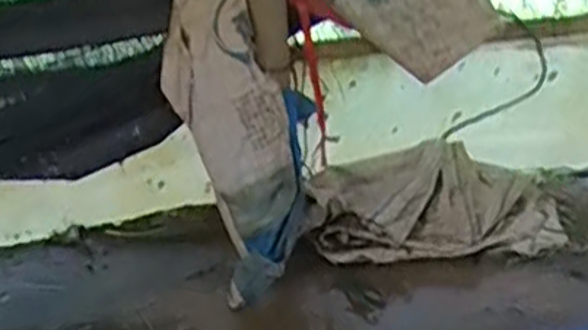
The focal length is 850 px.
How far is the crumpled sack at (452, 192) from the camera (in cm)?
138.0
